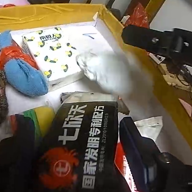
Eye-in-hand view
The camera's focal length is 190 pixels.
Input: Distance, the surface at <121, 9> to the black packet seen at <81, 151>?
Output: Estimated: 1.375 metres.
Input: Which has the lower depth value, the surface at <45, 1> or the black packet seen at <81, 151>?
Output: The black packet seen at <81, 151> is closer.
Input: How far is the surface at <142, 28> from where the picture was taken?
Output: The camera is 0.158 metres from the surface at <142, 28>.
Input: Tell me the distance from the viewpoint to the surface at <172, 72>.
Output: The depth is 1.093 metres.
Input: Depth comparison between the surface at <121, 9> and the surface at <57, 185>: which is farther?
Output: It's the surface at <121, 9>.
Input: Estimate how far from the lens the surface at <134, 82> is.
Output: The surface at <134, 82> sits about 0.248 metres away.
